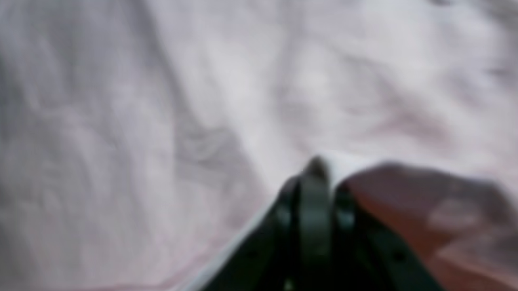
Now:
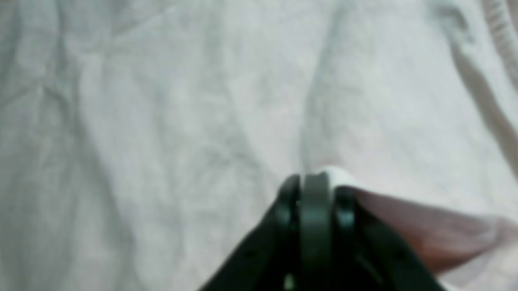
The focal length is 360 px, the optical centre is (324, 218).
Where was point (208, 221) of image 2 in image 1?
[217, 5]
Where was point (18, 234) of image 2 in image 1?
[66, 20]
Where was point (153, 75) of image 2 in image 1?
out of view
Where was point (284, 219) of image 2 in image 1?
on the gripper
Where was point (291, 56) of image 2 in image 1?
out of view
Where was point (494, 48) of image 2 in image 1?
out of view
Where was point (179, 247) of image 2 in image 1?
[194, 24]
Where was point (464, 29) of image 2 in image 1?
out of view
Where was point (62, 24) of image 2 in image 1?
out of view
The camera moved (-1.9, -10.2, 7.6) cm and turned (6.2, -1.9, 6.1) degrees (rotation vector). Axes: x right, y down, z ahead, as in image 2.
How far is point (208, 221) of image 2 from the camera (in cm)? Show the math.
In image 1: (217, 5)
Lens distortion: small
With the camera's turn undone = (217, 5) rotated by (-6.2, 1.9, -6.1) degrees = (217, 67)
Shift in y = 67 − 221 = -154 px
Pixels from centre = 67 − 218 = -151 px
Depth = (focal length × move down − pixels from centre × move ahead) / shift = (360 × (-10.2) − (-151) × 7.6) / (-154) = (-3672 − (-1147.6)) / (-154) = -2524.4 / (-154) = 16.4 cm
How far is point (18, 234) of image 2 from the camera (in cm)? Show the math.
In image 1: (66, 20)
Lens distortion: small
With the camera's turn undone = (66, 20) rotated by (-6.2, 1.9, -6.1) degrees = (79, 97)
Shift in y = 97 − 234 = -137 px
Pixels from centre = 97 − 218 = -121 px
Depth = (focal length × move down − pixels from centre × move ahead) / shift = (360 × (-10.2) − (-121) × 7.6) / (-137) = (-3672 − (-919.6)) / (-137) = -2752.4 / (-137) = 20.1 cm
